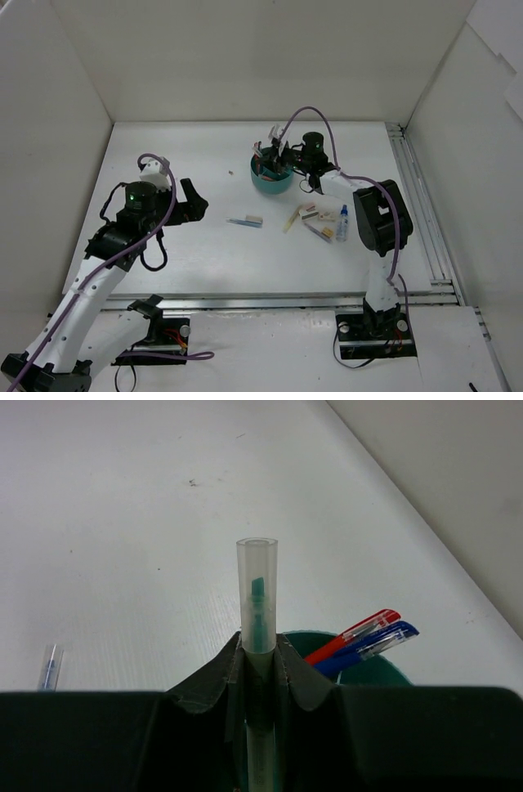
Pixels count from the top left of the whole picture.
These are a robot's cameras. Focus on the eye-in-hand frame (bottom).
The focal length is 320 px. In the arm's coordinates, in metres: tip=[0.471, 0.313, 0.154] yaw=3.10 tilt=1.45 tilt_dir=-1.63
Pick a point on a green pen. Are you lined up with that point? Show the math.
Green pen: at (257, 596)
Spot straight below the gripper: (232, 716)
Gap right in the picture ≈ -0.007 m (measured in the arm's xy plane; from this camera angle, the point appears right of the landing spot)
Gap up in the picture ≈ -0.008 m (measured in the arm's xy plane; from this camera angle, the point appears above the landing spot)
Picture right, in the arm's axes = (cos(yaw), sin(yaw)) = (cos(3.10), sin(3.10)) = (-0.999, 0.042)
Picture up, in the arm's axes = (-sin(yaw), cos(yaw)) = (-0.042, -0.999)
Move = gap right × picture right + gap up × picture up = -0.007 × (-0.999, 0.042) + (-0.008) × (-0.042, -0.999) = (0.007, 0.008) m
New position = tip + move = (0.471, 0.313) + (0.007, 0.008) = (0.478, 0.321) m
Length of the move = √(0.007² + 0.008²) = 0.011 m
Lined up (within 0.02 m)? 0.011 < 0.02, so yes
